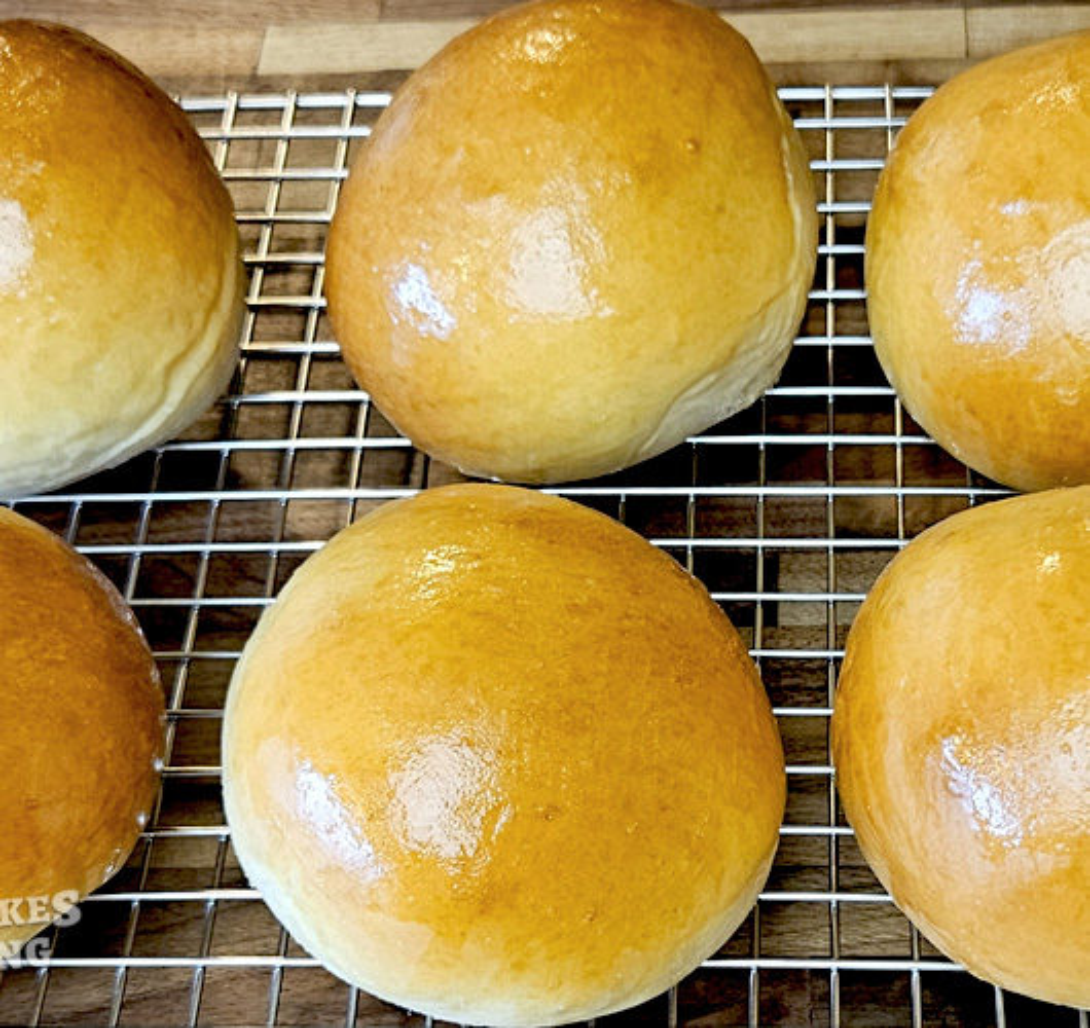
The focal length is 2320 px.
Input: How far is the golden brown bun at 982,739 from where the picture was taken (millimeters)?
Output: 441
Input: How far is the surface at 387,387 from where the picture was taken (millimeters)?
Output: 505
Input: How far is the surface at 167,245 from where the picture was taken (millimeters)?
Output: 505
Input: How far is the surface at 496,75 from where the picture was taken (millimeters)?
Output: 496
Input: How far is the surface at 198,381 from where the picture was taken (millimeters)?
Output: 519
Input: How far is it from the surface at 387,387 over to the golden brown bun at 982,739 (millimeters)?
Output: 151
